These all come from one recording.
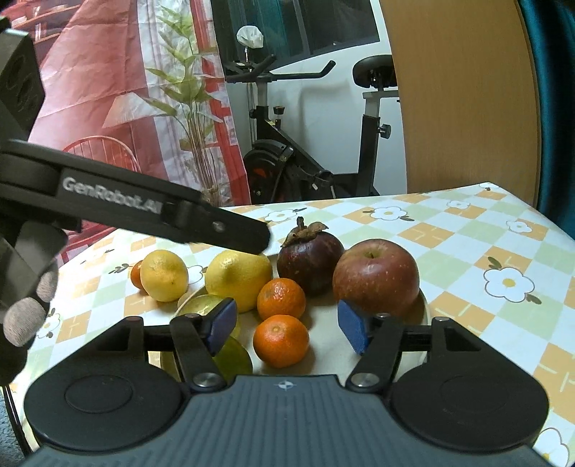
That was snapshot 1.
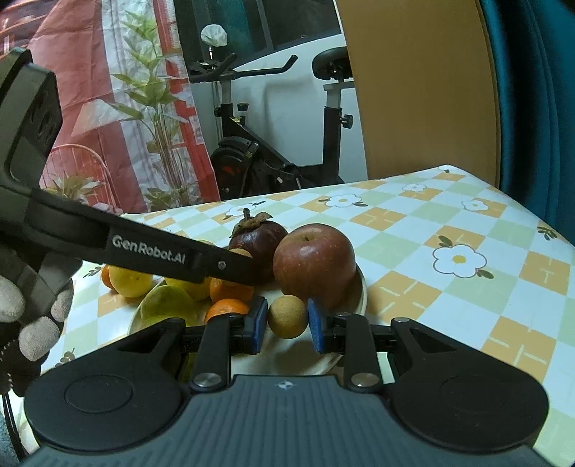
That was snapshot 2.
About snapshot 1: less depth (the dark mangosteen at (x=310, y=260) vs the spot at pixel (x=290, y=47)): The dark mangosteen at (x=310, y=260)
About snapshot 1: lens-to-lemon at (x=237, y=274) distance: 0.21 m
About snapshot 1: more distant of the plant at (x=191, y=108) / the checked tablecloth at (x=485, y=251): The plant
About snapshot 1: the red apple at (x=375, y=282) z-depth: 0.15 m
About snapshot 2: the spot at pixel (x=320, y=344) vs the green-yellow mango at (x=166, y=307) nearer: The spot at pixel (x=320, y=344)
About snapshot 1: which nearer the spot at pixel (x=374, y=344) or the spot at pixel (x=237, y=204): The spot at pixel (x=374, y=344)
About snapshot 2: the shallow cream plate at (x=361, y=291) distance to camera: 0.18 m
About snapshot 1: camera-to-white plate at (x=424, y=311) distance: 0.16 m
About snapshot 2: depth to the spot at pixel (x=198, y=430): 0.04 m
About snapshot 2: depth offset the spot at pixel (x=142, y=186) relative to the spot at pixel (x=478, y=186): 0.66 m
